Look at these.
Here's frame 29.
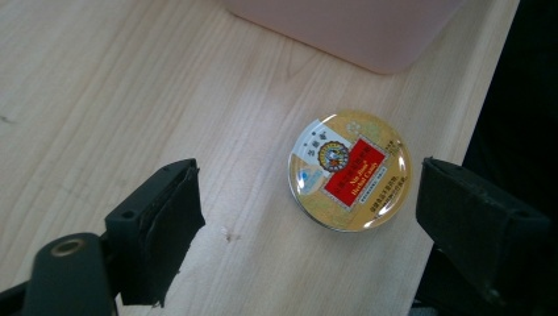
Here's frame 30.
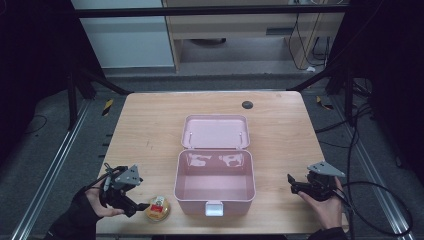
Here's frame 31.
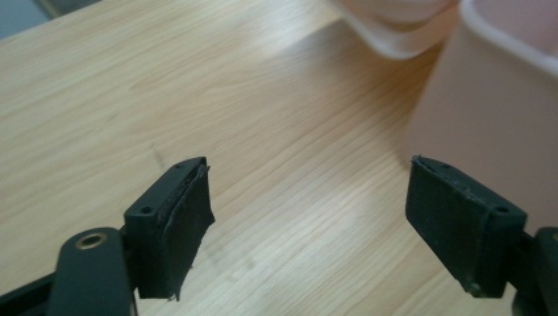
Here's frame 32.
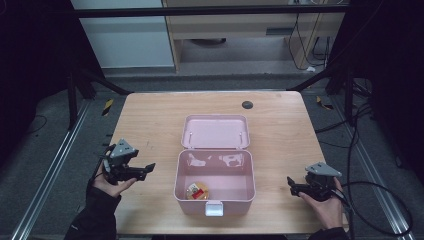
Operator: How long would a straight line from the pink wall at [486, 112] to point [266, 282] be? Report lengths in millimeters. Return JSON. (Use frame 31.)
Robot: {"result_mm": 163}
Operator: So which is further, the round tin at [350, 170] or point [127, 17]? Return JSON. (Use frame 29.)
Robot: {"result": "point [127, 17]"}
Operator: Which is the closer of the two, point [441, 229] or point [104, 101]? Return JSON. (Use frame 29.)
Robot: {"result": "point [441, 229]"}
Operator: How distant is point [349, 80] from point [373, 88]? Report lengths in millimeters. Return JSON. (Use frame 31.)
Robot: {"result_mm": 24}
